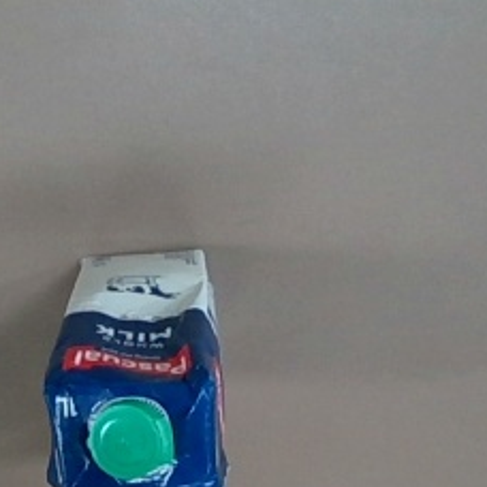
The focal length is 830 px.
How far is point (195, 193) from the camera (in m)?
0.494
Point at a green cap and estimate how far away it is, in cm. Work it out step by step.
Location: (129, 432)
Edges: (93, 456), (167, 419)
Size in the image = sqrt((167 - 93)^2 + (456 - 419)^2) = 83 px
Actual size: about 3.3 cm
Depth = focal length * actual size / size in the image = 830 * 3.3 / 83 = 33.0 cm
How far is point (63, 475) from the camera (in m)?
0.338
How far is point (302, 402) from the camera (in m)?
0.536
